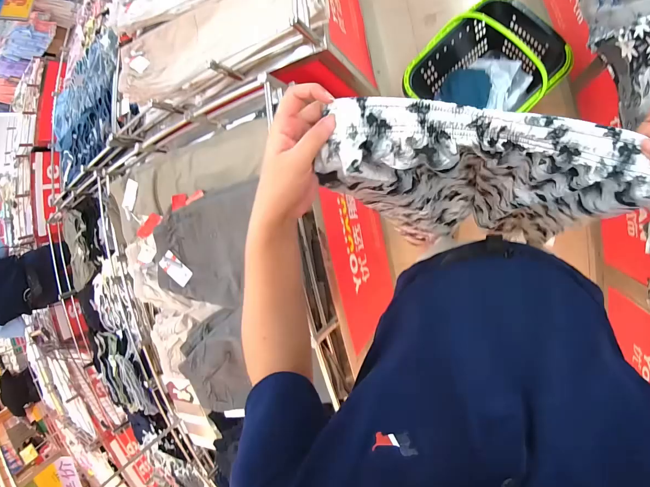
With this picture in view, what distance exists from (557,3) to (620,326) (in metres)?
1.34

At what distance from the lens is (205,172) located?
886 mm

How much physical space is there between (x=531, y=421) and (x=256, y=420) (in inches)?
9.54

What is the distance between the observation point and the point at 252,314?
365mm

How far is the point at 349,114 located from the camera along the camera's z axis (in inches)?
11.56

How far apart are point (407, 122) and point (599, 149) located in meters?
0.18

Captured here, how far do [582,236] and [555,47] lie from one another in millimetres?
859

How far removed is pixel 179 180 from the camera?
899mm

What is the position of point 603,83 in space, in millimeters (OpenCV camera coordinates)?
(865, -559, 731)

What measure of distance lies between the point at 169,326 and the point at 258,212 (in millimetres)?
815

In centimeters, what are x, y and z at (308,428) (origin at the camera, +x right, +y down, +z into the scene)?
(-2.3, 15.4, 25.5)

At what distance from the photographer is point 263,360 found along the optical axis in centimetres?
37.2

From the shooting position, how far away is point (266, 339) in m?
0.36

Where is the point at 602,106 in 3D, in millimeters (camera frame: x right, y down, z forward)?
(896, -493, 781)

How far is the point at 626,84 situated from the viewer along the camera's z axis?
0.47 metres

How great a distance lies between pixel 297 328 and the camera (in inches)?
14.93

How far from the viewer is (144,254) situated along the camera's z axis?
95.8 cm

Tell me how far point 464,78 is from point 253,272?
1.20m
